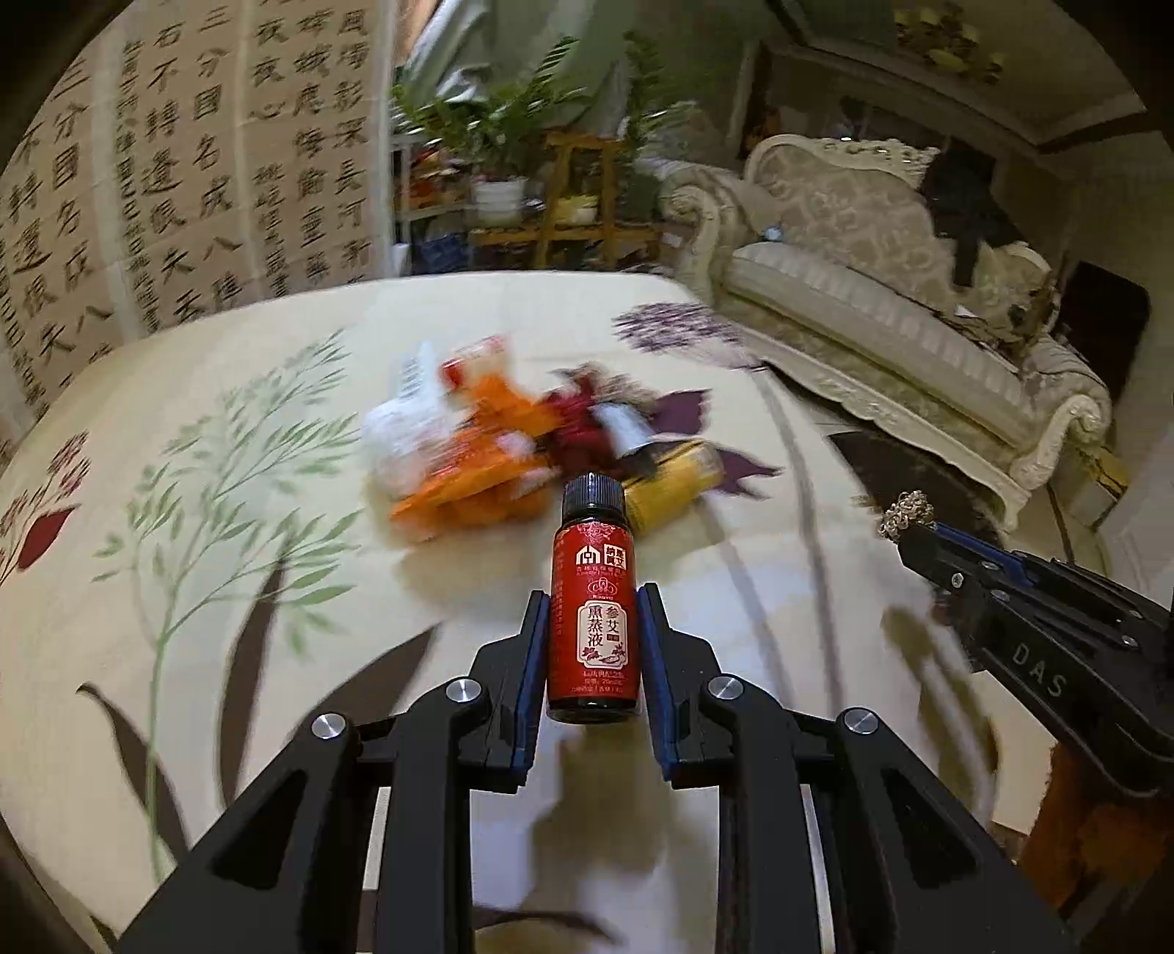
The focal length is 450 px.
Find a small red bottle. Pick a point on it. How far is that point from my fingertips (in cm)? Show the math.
Where the fingertips would meet: at (592, 610), depth ≈ 13.1 cm
Small red bottle: at (593, 674), depth ≈ 10.0 cm
Forward = object depth - fingertip depth = 10.0 - 13.1 = -3.1 cm
Right of the fingertips ≈ 0.0 cm
Down from the fingertips ≈ 0.8 cm
Total distance = √(forward² + right² + down²) = √((-3.1)² + 0.0² + 0.8²) = 3.2 cm
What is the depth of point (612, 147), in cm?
95.5
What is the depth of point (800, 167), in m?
1.523
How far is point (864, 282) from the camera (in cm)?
129.2
